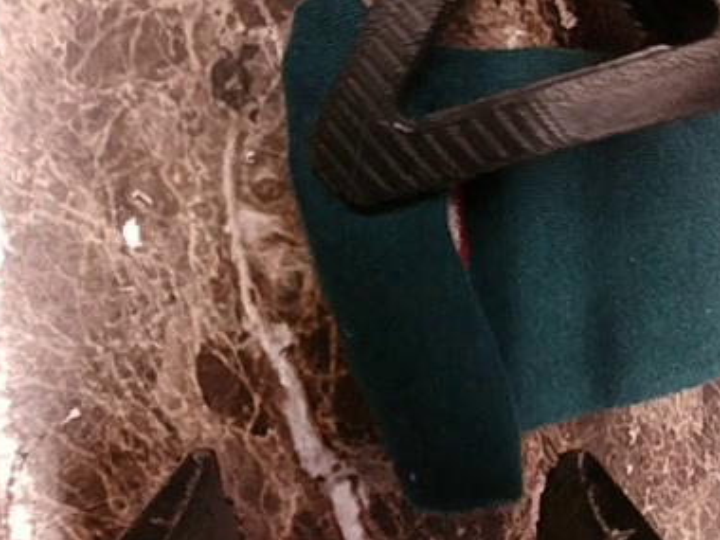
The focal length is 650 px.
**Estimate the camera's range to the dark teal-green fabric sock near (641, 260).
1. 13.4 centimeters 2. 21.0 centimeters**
1.

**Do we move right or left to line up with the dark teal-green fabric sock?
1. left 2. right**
2.

